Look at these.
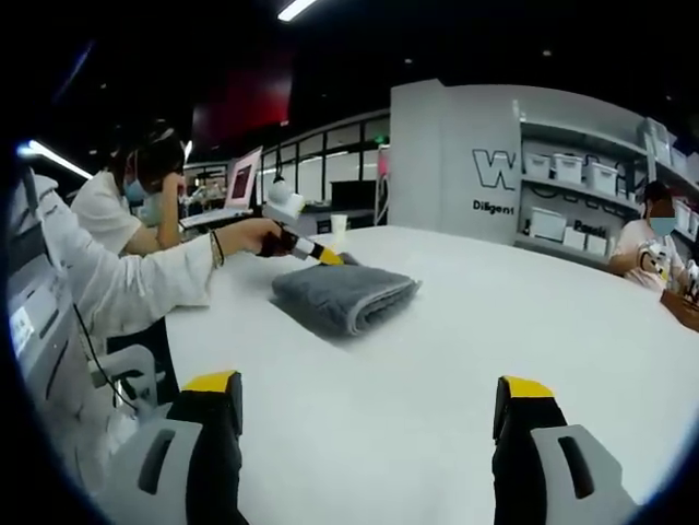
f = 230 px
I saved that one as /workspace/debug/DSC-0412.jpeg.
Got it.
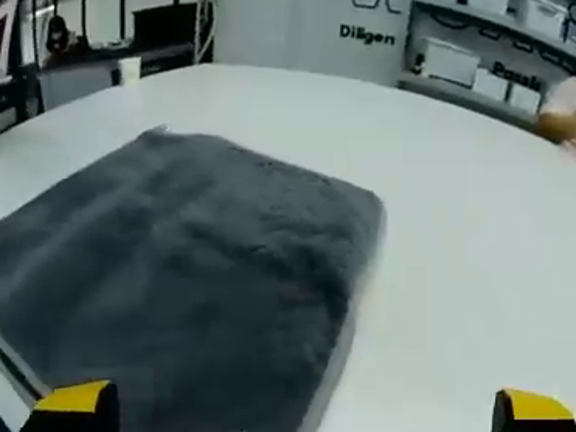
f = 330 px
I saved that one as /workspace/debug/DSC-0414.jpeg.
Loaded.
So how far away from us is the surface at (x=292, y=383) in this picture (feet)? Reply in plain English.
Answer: It's roughly 0.5 feet from the lens.
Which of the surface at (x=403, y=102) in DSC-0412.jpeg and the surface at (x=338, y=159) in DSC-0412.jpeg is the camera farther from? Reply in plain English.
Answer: The surface at (x=338, y=159) in DSC-0412.jpeg is more distant.
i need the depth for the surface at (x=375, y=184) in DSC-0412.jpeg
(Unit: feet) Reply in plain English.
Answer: That's 10.0 feet.
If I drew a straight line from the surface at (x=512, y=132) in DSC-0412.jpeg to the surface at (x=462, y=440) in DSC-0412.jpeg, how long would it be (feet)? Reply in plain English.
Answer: Somewhere around 9.8 feet.
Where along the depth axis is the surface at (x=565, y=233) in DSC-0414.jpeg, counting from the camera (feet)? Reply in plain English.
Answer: Somewhere near 1.1 feet.
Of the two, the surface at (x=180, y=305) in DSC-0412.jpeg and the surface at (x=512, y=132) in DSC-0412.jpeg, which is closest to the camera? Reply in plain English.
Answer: That would be the surface at (x=180, y=305) in DSC-0412.jpeg.
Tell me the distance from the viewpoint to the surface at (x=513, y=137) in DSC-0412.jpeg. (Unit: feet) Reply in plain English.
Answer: I'd estimate 6.2 feet.
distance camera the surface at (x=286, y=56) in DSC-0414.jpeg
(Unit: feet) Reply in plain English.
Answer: Around 8.6 feet.
